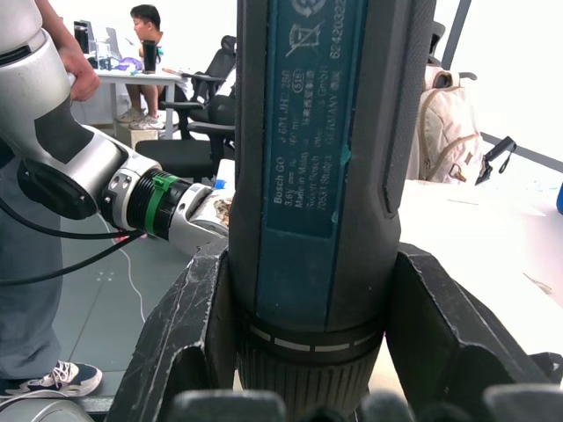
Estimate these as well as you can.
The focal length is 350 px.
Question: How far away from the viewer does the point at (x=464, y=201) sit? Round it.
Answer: Maybe 66 cm.

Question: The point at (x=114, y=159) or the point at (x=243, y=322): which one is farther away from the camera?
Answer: The point at (x=114, y=159).

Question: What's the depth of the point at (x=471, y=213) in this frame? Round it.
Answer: 61 cm.

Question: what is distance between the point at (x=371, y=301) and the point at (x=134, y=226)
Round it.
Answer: Estimated: 26 cm.

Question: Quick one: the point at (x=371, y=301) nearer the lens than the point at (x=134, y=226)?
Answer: Yes.

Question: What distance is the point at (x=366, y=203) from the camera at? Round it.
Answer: I'd say 6 cm.

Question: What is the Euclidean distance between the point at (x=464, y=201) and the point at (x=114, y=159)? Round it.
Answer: About 61 cm apart.

